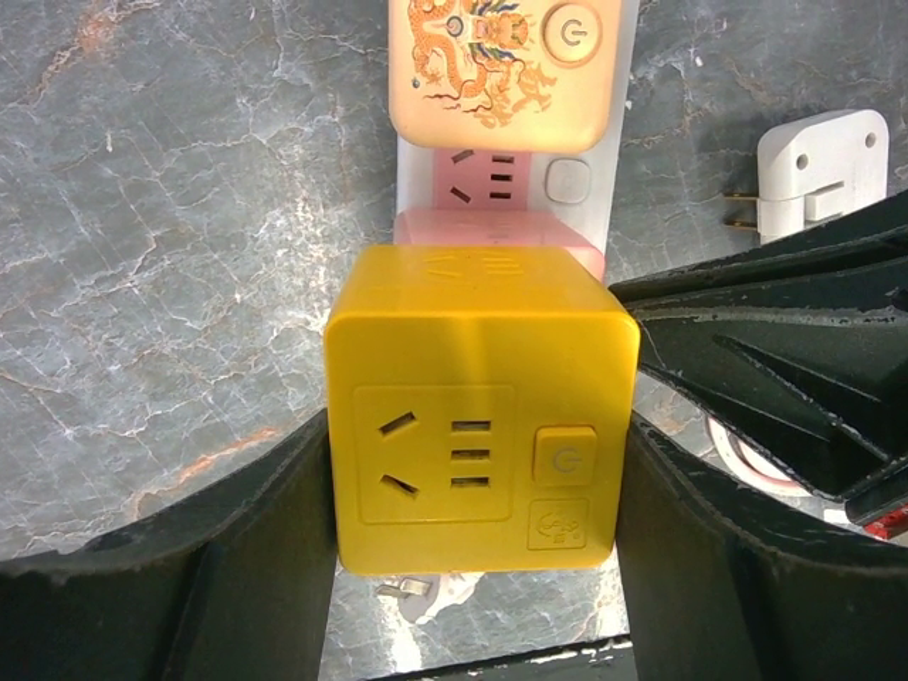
Q1. Should the TCP slide left or right to align with the white power strip at (571, 190)?
A1. right

Q2. Work out how far the gripper fingertips are from the yellow cube plug at (483, 339). Use inches. Digits only.
A2. 1.7

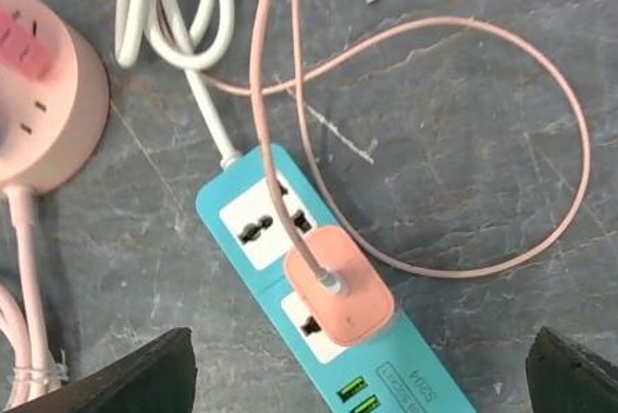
Q3. Should the TCP slide left or right to align with the teal power strip at (392, 394)?
A3. right

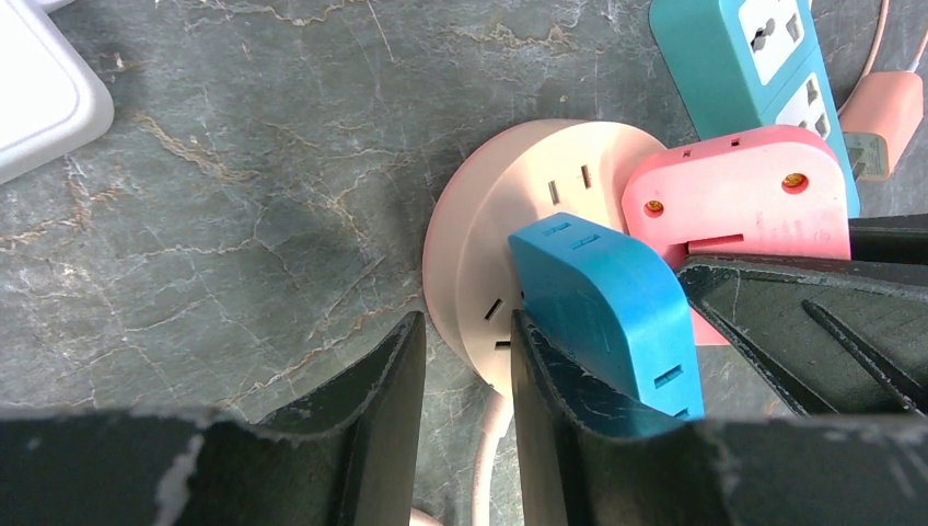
Q4. Should the TCP slide left or right to align with the white power strip at (56, 103)?
A4. left

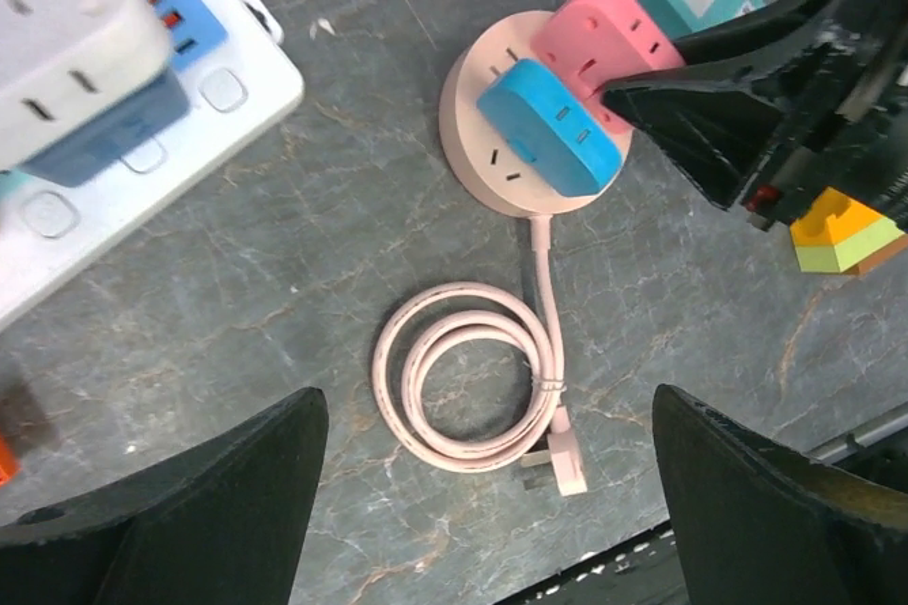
Q5. Should the TCP slide left or right to align with the white power strip at (63, 225)?
A5. left

